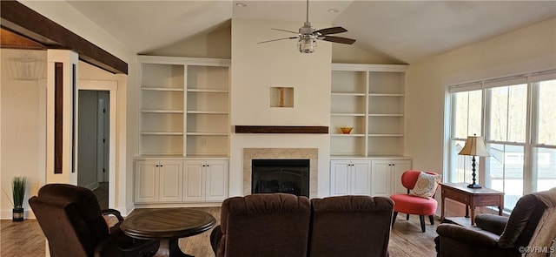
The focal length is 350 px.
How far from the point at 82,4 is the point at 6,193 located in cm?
341

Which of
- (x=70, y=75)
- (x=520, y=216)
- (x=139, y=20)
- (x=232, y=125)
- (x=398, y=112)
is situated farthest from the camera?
(x=398, y=112)

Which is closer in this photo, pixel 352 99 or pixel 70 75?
pixel 70 75

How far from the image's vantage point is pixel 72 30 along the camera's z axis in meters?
3.53

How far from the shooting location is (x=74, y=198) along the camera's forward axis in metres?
2.72

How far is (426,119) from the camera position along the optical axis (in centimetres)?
601

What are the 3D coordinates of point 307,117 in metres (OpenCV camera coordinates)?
(0.49, -0.19, 6.01)

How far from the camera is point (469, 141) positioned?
4.32m

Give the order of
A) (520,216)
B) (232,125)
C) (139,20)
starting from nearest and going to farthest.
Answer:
1. (520,216)
2. (139,20)
3. (232,125)

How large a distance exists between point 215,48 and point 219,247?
4.51 meters

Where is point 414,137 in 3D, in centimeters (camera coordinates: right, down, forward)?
(248, 16, 643)

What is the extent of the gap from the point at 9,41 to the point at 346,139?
17.7 ft

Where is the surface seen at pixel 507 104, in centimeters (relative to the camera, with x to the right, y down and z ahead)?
(283, -29, 436)

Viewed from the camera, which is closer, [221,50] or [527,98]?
[527,98]

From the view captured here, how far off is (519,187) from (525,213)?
75.8 inches

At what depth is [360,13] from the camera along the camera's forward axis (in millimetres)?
5223

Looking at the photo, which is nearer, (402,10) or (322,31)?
(322,31)

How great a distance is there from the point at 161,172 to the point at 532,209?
5.08 meters

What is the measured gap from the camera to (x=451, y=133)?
550 centimetres

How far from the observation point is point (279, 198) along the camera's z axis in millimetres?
2586

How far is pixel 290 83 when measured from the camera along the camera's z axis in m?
5.96

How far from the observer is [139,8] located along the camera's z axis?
4145 millimetres

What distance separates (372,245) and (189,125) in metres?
4.60
